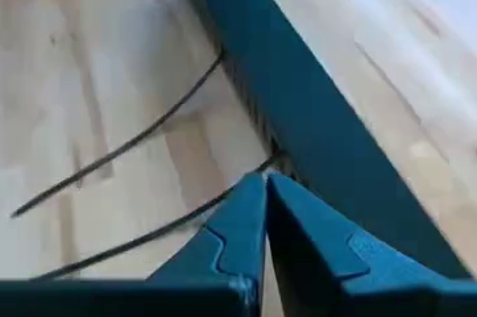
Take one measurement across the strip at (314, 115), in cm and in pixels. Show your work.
True span ≈ 5.3 cm
Endpoints: (276, 143), (343, 95)
Apparent span = sqrt((343 - 276)^2 + (143 - 95)^2) = 82 px
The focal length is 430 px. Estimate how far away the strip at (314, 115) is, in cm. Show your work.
Distance = focal length * true span / apparent span = 430 * 5.3 / 82 = 27.8 cm
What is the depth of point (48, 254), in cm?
27.9
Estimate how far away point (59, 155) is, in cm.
32.5
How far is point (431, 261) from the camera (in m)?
0.202
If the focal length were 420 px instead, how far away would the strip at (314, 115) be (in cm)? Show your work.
Distance = focal length * true span / apparent span = 420 * 5.3 / 82 = 27.1 cm
